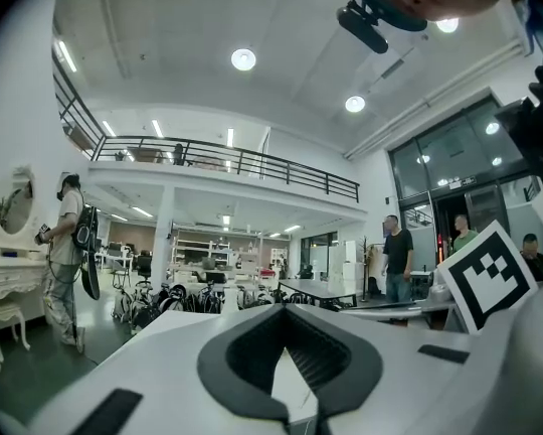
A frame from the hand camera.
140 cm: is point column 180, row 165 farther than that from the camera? Yes
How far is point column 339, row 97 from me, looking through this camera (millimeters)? About 3656 mm
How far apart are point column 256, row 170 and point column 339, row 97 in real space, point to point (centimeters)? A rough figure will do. About 334 cm
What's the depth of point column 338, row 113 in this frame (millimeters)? About 4208 mm
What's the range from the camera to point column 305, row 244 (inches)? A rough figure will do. About 252 in
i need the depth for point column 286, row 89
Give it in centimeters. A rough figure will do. About 375 cm
